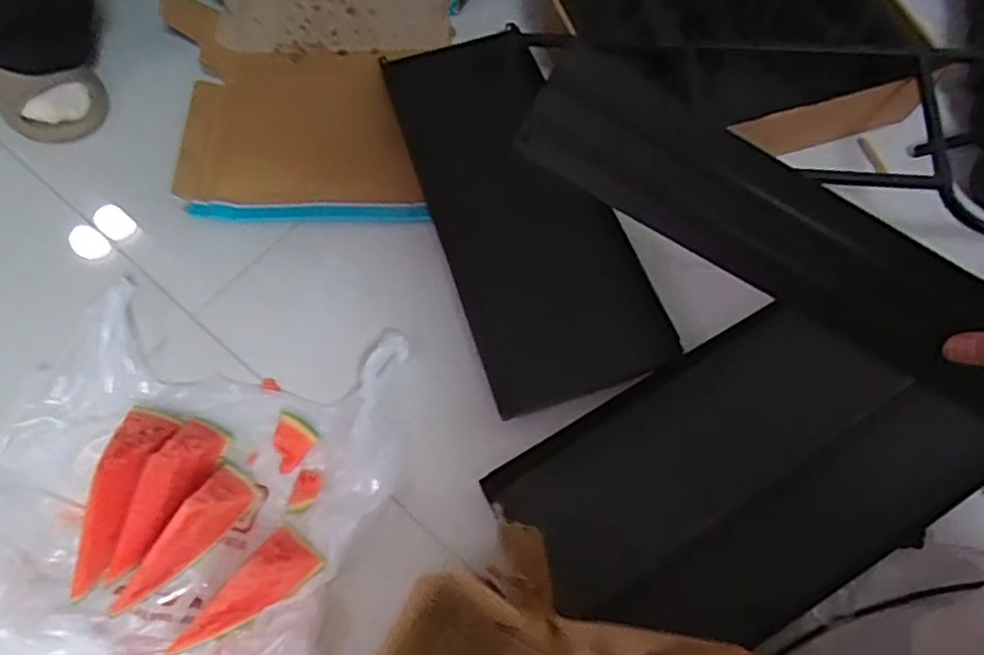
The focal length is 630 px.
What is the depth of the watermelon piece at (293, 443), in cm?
58.5
